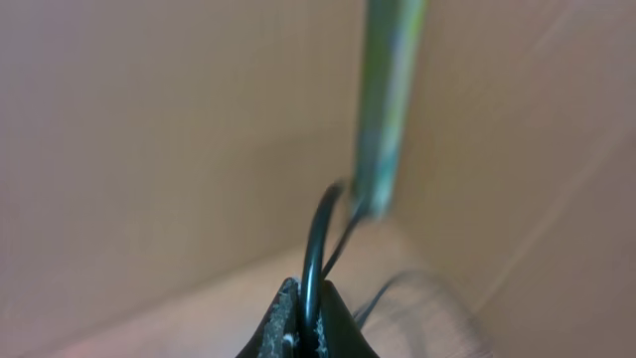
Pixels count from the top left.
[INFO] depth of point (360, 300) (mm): 487
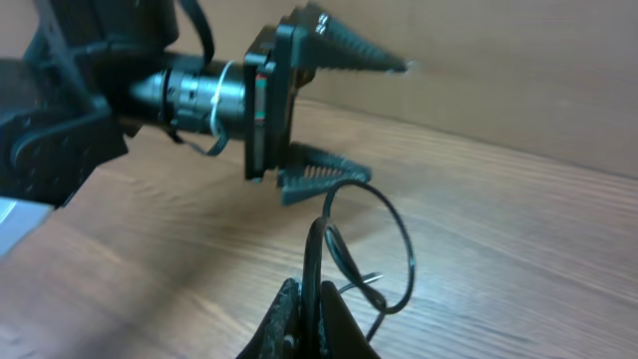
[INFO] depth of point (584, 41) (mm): 319
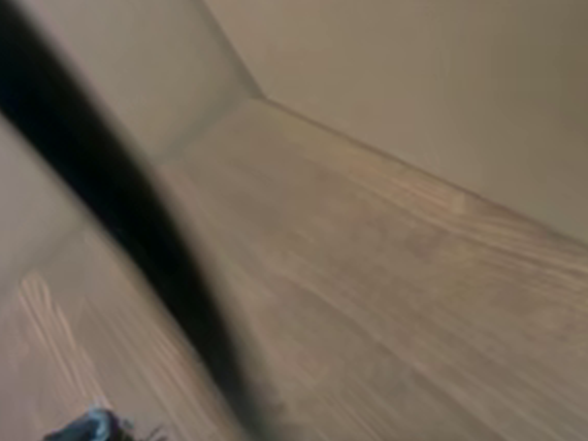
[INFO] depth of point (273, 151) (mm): 875
